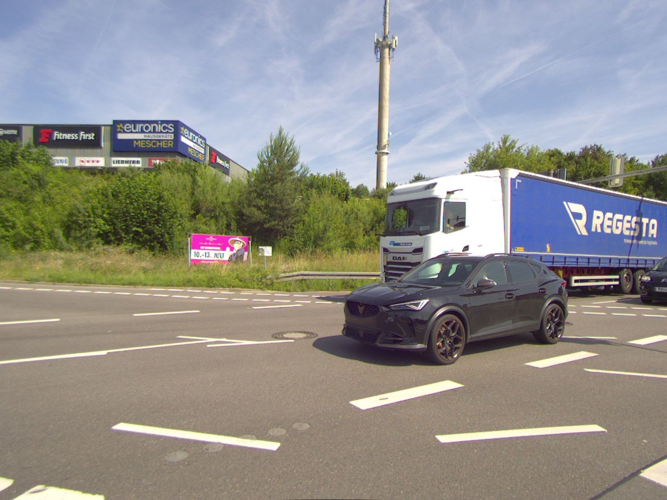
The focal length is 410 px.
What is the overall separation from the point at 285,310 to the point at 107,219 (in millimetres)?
16230

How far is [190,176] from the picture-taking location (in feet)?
98.6

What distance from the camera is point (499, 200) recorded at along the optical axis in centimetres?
1236

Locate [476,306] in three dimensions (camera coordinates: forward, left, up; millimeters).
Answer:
(6226, -2169, -823)

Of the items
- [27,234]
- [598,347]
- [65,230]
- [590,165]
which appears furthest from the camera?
[590,165]

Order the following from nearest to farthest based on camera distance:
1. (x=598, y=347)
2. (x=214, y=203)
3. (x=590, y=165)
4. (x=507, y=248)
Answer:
(x=598, y=347) < (x=507, y=248) < (x=214, y=203) < (x=590, y=165)

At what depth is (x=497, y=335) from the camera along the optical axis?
24.4ft

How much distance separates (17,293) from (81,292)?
1.65 metres

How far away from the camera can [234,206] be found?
30424 millimetres

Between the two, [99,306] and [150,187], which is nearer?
[99,306]

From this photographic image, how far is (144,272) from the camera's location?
54.6ft

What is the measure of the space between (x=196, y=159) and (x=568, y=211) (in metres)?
25.9

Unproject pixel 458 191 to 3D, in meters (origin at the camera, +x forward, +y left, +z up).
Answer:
(11.51, -3.51, 1.58)

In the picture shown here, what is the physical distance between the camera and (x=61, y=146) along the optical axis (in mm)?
42676

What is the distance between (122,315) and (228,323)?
266cm

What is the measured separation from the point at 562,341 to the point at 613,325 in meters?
2.65

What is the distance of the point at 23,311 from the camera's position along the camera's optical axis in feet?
31.6

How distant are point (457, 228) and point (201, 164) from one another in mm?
20823

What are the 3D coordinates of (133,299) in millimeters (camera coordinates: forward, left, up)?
(11866, 5776, -1372)

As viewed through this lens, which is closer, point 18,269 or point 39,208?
point 18,269

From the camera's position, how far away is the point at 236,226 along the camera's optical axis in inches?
1220

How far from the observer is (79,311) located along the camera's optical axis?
32.0 feet

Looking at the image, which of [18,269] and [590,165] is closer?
[18,269]
